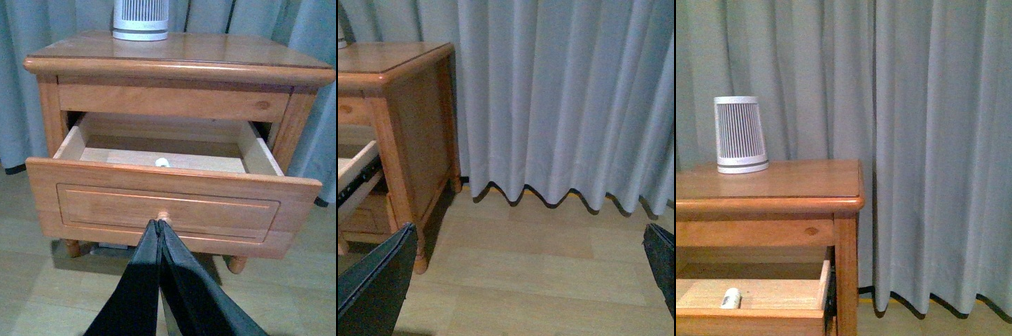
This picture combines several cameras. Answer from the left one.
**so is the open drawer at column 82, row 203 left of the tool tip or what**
Yes.

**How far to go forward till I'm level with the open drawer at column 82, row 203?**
24.1cm.

